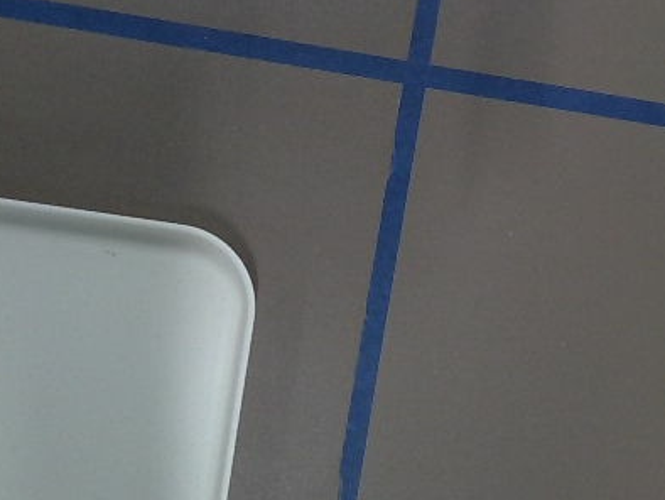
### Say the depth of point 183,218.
Around 33.9 centimeters

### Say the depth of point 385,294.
Around 34.9 centimeters

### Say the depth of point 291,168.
Around 34.1 centimeters

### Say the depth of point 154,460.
Around 34.5 centimeters

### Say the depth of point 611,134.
Around 35.0 centimeters

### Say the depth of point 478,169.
Around 34.7 centimeters

